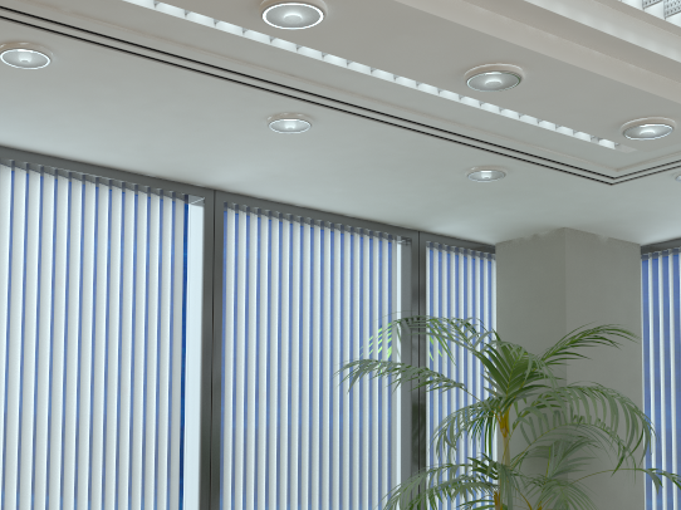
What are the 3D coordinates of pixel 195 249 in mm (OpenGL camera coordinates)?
(-843, 32, -6441)

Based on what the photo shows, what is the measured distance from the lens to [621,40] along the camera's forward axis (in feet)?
14.0

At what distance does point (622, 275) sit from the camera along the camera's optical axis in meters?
7.73

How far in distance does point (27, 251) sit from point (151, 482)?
1431 millimetres

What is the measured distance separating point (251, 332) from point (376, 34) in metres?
2.98

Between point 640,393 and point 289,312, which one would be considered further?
point 640,393

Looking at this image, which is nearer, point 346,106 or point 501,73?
point 501,73

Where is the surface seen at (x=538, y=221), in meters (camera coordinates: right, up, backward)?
(1.26, 0.20, -7.28)

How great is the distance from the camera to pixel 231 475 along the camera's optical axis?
6.39 meters

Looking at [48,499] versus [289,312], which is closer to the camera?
[48,499]

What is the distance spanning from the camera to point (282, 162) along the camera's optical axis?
19.7 ft

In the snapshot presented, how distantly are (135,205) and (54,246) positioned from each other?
0.57 m

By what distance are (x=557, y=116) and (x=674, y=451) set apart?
3.68 metres

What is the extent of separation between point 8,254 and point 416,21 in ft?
9.24

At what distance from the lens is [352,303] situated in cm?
721

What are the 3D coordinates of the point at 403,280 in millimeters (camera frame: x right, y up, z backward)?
(416, -177, -7431)

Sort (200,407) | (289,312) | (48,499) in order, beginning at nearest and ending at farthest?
(48,499), (200,407), (289,312)

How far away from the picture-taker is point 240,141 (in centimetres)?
564

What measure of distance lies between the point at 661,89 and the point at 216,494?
318 cm

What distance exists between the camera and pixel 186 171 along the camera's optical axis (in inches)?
242

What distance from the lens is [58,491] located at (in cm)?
565

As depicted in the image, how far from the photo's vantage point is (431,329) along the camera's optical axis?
24.7 ft

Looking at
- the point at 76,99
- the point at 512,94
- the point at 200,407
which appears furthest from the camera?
the point at 200,407
